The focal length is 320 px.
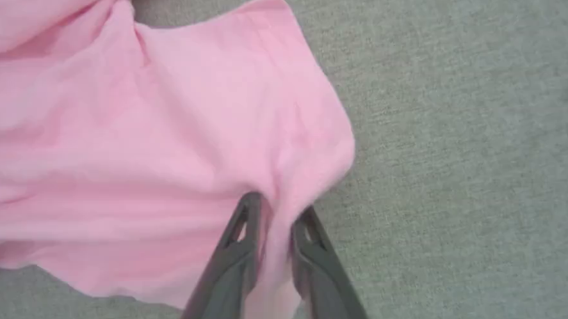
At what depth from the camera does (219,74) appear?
13.8 cm

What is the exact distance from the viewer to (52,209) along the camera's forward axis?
5.57 inches

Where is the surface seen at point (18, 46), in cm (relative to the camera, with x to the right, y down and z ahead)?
(-14.4, -6.2, 16.2)

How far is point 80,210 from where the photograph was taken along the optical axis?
14.0 cm

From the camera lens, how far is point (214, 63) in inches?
5.54

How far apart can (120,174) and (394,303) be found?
131mm

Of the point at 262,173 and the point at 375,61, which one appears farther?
the point at 375,61

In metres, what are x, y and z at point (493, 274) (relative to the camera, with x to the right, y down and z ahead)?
(0.085, 0.047, 0.131)

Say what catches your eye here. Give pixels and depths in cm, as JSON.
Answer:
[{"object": "garment", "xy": [76, 136], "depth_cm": 14.7}]

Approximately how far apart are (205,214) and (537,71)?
0.491 feet

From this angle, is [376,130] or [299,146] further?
[376,130]

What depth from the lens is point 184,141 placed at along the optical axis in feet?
0.444

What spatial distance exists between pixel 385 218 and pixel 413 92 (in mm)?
55

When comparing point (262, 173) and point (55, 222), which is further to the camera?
point (55, 222)

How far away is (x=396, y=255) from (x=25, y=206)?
0.574 feet

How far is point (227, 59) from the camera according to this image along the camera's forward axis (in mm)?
142

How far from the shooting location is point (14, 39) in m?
0.154

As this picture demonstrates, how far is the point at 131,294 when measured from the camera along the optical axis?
0.438 ft
